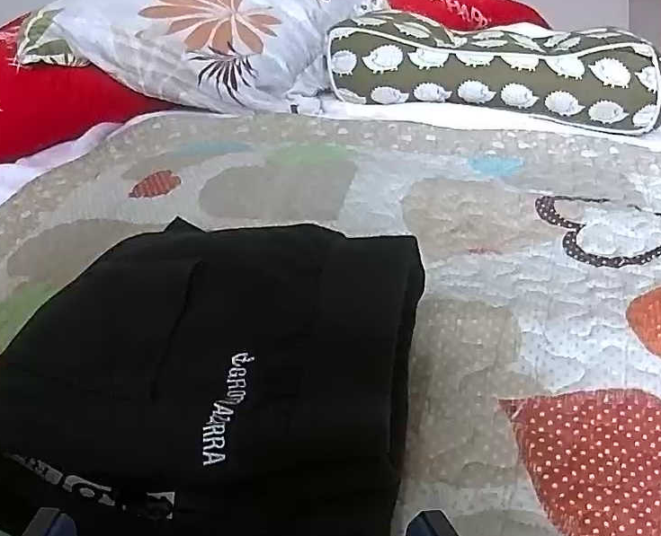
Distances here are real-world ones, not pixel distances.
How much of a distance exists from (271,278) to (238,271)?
16 millimetres

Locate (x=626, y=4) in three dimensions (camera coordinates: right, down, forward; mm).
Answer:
(1105, -1001, 1658)

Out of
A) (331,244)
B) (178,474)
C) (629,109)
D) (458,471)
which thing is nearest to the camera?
(178,474)

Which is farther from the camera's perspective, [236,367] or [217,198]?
[217,198]

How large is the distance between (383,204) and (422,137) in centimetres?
16.3

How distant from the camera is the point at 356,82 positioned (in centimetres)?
62.9

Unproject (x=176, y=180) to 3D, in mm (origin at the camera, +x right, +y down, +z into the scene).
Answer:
(-133, -81, 476)

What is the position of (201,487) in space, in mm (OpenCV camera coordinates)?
(-42, 73, 170)

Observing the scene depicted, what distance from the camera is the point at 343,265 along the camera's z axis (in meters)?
0.250

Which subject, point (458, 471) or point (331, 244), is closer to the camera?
point (458, 471)

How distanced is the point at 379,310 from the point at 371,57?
0.464 m

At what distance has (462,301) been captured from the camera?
0.972 ft

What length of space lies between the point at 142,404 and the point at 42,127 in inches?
25.16

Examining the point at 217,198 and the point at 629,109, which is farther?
the point at 629,109

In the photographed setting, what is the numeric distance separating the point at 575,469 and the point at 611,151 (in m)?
0.394

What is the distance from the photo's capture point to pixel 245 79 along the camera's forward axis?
655 mm

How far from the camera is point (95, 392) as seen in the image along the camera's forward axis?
7.79 inches

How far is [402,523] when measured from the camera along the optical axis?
18.9 centimetres

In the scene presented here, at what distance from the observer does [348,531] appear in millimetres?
172

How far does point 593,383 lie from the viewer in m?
0.234

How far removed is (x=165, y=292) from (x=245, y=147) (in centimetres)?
31.8

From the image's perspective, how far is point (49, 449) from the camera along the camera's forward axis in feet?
0.565

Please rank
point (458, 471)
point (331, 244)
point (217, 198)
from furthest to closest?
point (217, 198) > point (331, 244) > point (458, 471)
